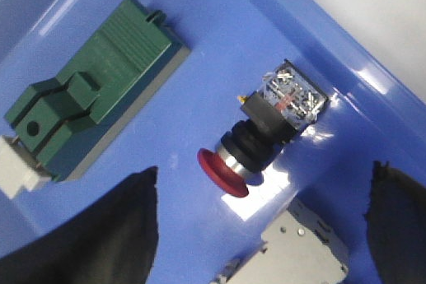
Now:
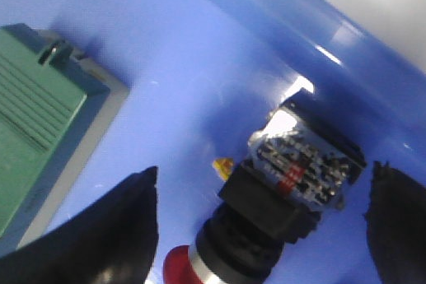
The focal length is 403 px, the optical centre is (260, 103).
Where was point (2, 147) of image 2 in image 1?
[113, 68]
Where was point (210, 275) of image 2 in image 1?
[229, 156]
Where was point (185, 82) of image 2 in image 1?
[227, 49]
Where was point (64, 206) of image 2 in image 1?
[133, 122]
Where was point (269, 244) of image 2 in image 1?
[266, 143]
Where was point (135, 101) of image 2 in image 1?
[193, 58]
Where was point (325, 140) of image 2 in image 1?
[307, 82]
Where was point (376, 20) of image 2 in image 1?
[350, 25]
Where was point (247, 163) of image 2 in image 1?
[260, 92]
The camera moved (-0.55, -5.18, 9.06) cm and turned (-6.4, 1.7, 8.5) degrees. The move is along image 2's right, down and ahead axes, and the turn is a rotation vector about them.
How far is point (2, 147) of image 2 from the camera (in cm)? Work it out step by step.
Same point in image 1: (113, 68)
Lens distortion: small
Without the rotation = (113, 68) rotated by (6.4, -1.7, -8.5) degrees = (90, 45)
Shift in y = 45 - 147 = -102 px
Pixels from centre = 45 - 103 = -58 px
Depth = (focal length · move down - pixels from centre · move ahead) / shift = (403 · (-5.18) - (-58) · 9.06) / (-102) = (-2087.54 - (-525.48)) / (-102) = -1562.06 / (-102) = 15.3 cm
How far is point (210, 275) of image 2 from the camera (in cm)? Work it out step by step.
Same point in image 1: (229, 156)
Lens distortion: small
Without the rotation = (229, 156) rotated by (6.4, -1.7, -8.5) degrees = (222, 116)
Shift in y = 116 - 275 = -159 px
Pixels from centre = 116 - 103 = 13 px
Depth = (focal length · move down - pixels from centre · move ahead) / shift = (403 · (-5.18) - 13 · 9.06) / (-159) = (-2087.54 - 117.78) / (-159) = -2205.32 / (-159) = 13.9 cm
